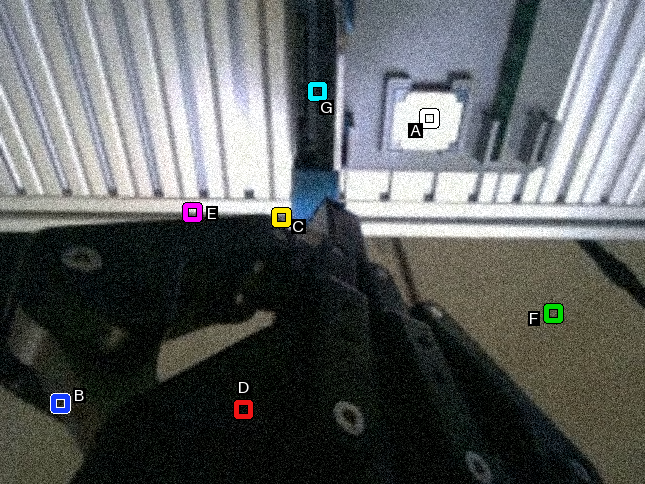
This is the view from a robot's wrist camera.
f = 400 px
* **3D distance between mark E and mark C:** 82 mm
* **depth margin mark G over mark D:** 89 mm
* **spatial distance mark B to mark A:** 285 mm
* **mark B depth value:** 67 mm
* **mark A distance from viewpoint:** 295 mm
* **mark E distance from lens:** 366 mm
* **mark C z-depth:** 364 mm
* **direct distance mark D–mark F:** 1624 mm
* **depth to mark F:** 1428 mm
